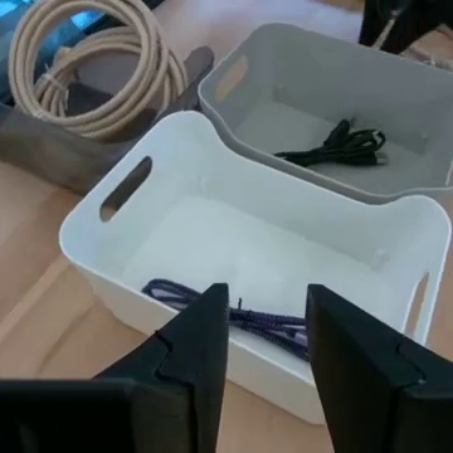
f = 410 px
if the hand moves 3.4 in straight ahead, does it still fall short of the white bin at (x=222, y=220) Yep.
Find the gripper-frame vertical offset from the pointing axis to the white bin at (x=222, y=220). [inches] Move 1.9 in down.
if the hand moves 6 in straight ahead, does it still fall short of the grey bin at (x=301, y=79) Yep.
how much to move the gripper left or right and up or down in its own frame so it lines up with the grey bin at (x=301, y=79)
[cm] Shift 6.0 cm right and 5.8 cm up.
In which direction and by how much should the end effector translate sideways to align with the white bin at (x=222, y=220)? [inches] Approximately 0.6 in left.
